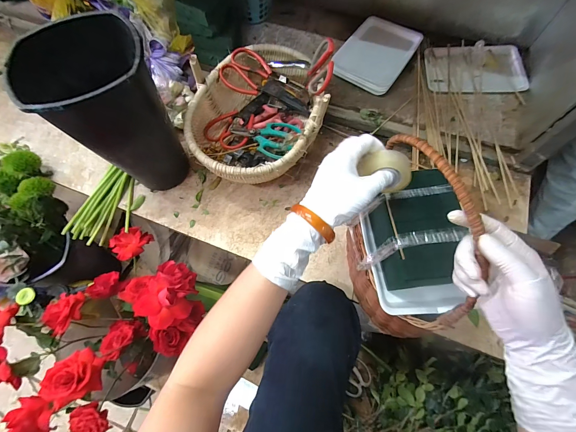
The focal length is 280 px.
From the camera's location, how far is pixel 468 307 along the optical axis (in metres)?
0.329

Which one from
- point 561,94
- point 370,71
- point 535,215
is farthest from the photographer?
point 535,215

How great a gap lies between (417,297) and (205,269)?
600 millimetres

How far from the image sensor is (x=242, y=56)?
65.4 cm

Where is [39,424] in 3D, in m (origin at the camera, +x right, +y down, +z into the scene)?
(-0.454, 0.381, 0.509)

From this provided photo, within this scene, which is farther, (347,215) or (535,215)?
(535,215)

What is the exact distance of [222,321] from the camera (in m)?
0.283

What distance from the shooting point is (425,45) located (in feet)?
2.660

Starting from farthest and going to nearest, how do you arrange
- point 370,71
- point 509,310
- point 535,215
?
point 535,215
point 370,71
point 509,310

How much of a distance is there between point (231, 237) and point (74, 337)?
505 mm

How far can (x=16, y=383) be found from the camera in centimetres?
55.7

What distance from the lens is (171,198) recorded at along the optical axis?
654 millimetres

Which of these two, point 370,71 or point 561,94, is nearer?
point 561,94

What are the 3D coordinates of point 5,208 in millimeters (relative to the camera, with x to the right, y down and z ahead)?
(-712, -18, 703)

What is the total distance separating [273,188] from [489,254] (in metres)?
0.462

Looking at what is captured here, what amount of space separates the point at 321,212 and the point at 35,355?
725 millimetres

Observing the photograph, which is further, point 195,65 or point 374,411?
point 374,411

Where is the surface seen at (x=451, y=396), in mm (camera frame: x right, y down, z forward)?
(420, 464, 716)

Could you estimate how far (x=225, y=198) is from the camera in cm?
64.8

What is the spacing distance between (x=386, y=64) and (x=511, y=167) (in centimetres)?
39.4

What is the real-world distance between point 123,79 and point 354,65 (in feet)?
1.876

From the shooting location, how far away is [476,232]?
27.5 centimetres

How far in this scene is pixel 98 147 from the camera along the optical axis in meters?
0.480
